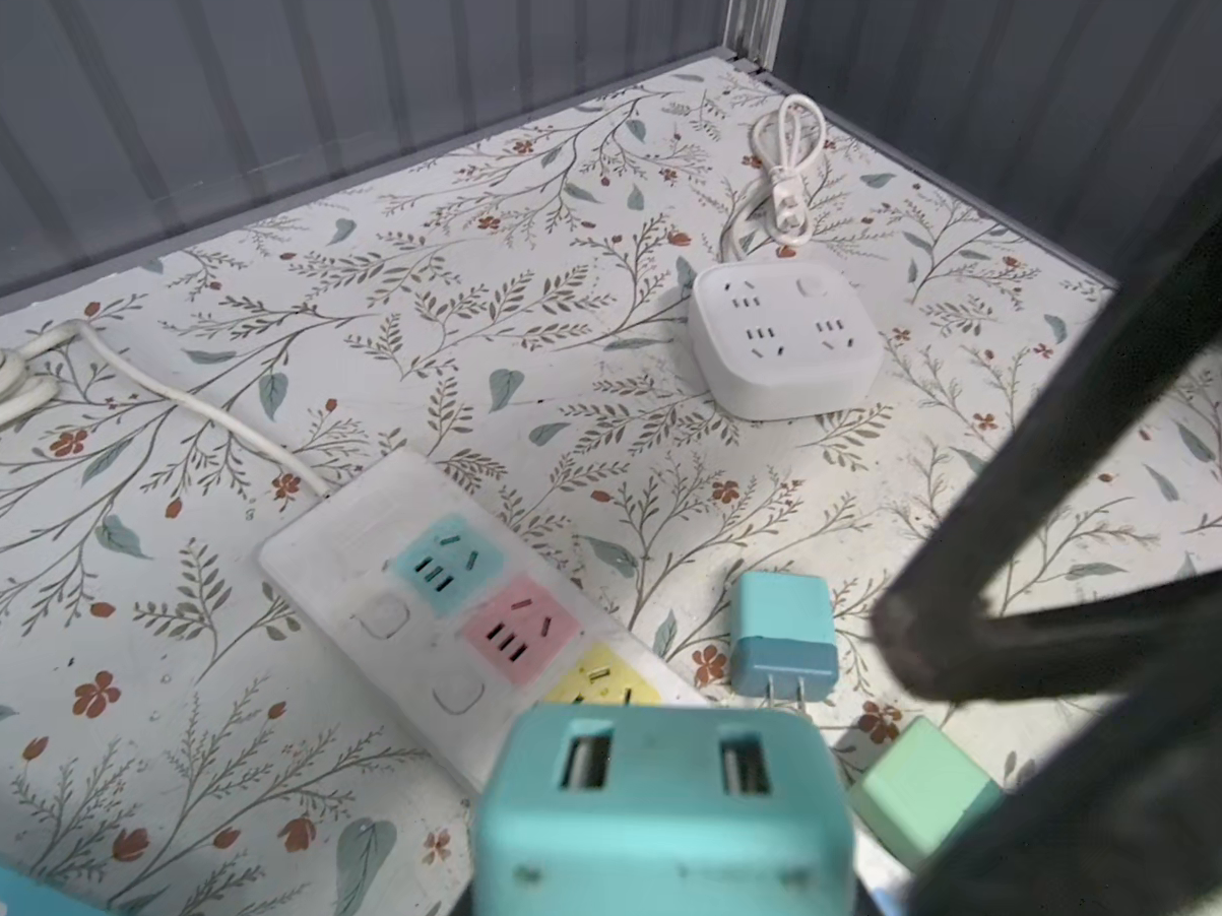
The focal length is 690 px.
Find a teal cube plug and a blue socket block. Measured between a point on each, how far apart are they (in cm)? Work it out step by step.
Teal cube plug: pixel (924, 789), depth ≈ 25.2 cm
Blue socket block: pixel (660, 832), depth ≈ 6.9 cm
Offset in the image plane ≈ 11.8 cm
Depth offset = 25.2 - 6.9 = 18.3 cm
Straight-line distance = sqrt(offset in the image plane^2 + depth offset^2) = sqrt(11.8^2 + 18.3^2) = 21.8 cm
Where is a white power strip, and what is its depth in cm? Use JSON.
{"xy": [450, 611], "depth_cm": 26.8}
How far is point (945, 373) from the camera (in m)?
0.418
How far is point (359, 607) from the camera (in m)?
0.265
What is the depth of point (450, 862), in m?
0.247
